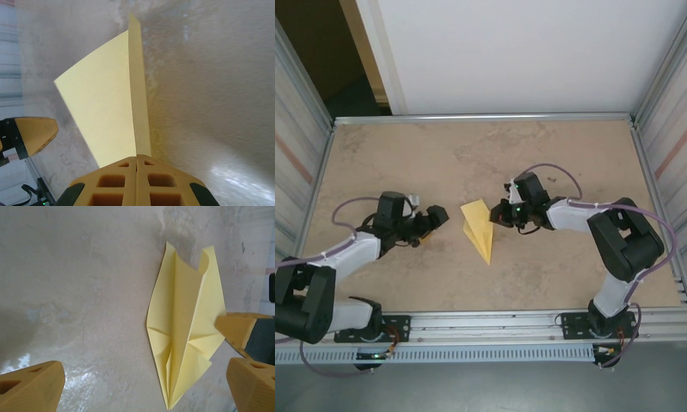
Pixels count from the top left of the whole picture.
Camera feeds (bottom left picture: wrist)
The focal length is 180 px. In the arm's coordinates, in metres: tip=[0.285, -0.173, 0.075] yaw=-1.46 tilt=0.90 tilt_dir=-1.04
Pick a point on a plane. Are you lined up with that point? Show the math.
Plane: pixel (184, 330)
Spot straight below the gripper: (84, 340)
Gap right in the image ≈ 0.092 m
Gap up in the image ≈ -0.005 m (measured parallel to the ground, though from here the point appears above the landing spot)
Image right, in the arm's axes = (cos(yaw), sin(yaw)) = (cos(-1.46), sin(-1.46)) = (0.111, -0.994)
Image up, in the arm's axes = (-sin(yaw), cos(yaw)) = (0.994, 0.111)
Move = gap right · image right + gap up · image up = 0.092 · (0.111, -0.994) + (-0.005) · (0.994, 0.111) = (0.005, -0.092) m
Target = tip + move = (0.285, -0.173) + (0.005, -0.092) = (0.290, -0.265) m
Length of the move = √(0.005² + (-0.092)²) = 0.092 m
Lined up (within 0.02 m)? 0.092 ≥ 0.02, so no
